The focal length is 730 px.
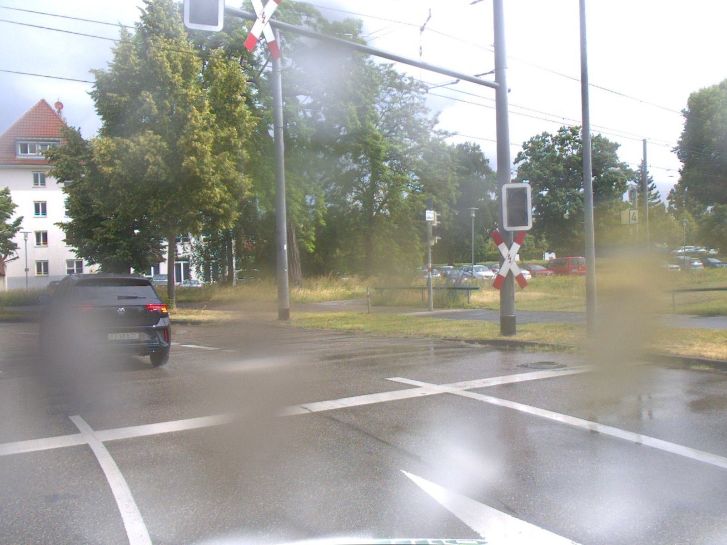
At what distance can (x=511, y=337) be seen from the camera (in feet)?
49.9

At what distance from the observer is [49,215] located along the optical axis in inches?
2824

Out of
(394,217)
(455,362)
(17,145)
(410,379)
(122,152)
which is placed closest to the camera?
(410,379)

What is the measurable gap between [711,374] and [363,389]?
5.50 m

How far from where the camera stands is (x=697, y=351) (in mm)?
11369

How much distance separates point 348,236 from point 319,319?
21022 mm

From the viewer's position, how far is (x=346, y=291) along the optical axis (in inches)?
1375

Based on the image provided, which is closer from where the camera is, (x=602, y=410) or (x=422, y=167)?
(x=602, y=410)

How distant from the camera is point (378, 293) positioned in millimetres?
31390

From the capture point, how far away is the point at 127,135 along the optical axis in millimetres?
26813

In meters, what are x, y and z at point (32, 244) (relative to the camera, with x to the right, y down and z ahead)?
(-31.45, -2.52, 71.15)

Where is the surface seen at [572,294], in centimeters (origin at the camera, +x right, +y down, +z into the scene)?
(940, 93, 3268)

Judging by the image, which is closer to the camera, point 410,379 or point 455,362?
point 410,379

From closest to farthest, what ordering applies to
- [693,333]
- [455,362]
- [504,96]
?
1. [455,362]
2. [693,333]
3. [504,96]

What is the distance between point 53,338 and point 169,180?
14833mm

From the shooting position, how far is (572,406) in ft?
25.9

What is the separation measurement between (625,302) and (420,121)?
20.1m

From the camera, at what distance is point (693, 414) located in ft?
24.5

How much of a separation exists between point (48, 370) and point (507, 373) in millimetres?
6568

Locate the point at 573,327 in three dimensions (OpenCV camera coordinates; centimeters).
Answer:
(506, 126, 1750)

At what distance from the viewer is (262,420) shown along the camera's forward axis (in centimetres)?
757

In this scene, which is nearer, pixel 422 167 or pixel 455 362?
pixel 455 362

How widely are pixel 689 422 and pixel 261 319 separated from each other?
56.7 ft
